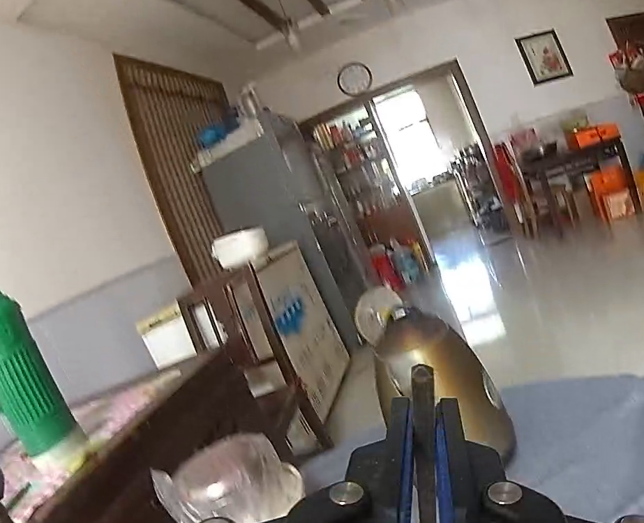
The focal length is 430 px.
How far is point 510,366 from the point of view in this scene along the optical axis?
1802mm

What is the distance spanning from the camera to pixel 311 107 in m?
4.466

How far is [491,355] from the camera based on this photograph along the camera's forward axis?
1985mm

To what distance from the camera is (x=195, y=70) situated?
3425 mm

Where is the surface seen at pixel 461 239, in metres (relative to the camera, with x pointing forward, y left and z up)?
(4.654, -1.561, 0.259)

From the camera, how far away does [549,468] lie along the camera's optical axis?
40.0 cm

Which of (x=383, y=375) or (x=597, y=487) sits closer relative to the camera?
(x=597, y=487)

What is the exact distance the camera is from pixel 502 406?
1.451ft

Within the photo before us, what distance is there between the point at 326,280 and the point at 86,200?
161.2cm

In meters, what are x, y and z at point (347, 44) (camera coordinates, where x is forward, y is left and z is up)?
(4.210, -0.169, 2.337)

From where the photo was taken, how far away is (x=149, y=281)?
222.3 cm

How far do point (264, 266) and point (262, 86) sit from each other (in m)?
3.093

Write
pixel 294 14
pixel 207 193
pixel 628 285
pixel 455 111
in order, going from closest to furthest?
pixel 628 285 < pixel 207 193 < pixel 294 14 < pixel 455 111

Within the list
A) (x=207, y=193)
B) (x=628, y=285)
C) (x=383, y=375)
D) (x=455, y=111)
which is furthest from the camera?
(x=455, y=111)

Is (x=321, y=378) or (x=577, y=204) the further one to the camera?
(x=577, y=204)

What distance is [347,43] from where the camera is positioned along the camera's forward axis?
13.800ft

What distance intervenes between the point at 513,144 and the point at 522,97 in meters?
0.574

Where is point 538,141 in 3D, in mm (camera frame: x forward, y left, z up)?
(3735, -2069, 1232)

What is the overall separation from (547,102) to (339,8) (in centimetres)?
230.8

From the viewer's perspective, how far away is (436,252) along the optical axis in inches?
182.42

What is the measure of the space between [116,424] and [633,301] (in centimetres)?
222.5

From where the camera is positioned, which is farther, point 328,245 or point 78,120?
point 328,245

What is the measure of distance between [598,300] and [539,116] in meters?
2.660
